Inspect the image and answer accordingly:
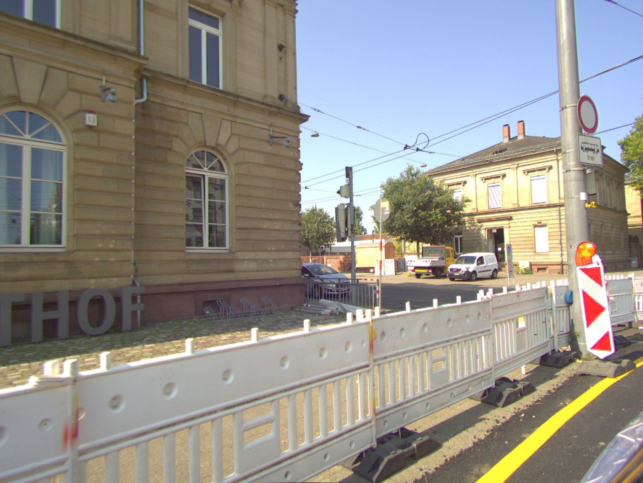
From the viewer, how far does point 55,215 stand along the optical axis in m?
8.26

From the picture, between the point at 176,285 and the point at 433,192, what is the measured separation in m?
26.7

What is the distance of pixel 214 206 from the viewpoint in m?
15.5

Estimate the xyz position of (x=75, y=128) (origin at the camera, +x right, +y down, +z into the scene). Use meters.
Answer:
(-5.05, -2.23, 8.03)

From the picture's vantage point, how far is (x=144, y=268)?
9286 millimetres

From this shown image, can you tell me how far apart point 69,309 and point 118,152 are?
3.32 meters

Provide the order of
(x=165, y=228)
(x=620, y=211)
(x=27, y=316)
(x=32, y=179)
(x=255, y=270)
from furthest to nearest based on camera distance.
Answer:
(x=620, y=211)
(x=255, y=270)
(x=165, y=228)
(x=32, y=179)
(x=27, y=316)

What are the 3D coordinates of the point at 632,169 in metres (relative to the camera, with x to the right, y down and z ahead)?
(31.46, -7.00, 41.19)

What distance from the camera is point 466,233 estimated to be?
38650mm

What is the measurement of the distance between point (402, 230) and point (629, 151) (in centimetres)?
2744

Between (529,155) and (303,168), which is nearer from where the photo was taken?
(303,168)

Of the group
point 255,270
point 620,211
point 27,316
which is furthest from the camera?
point 620,211

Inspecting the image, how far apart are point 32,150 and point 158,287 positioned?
3.73m

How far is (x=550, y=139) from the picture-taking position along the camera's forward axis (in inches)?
1320

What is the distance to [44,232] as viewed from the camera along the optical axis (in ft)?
27.0

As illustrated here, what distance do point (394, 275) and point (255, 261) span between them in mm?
24422

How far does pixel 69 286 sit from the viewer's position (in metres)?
7.83

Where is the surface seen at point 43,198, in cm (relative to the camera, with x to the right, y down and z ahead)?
(-590, -88, 829)

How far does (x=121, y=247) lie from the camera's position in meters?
8.52

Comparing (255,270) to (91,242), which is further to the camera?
(255,270)

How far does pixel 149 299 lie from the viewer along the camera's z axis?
30.5 ft

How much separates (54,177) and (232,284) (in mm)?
4734

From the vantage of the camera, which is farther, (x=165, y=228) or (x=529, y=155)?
(x=529, y=155)
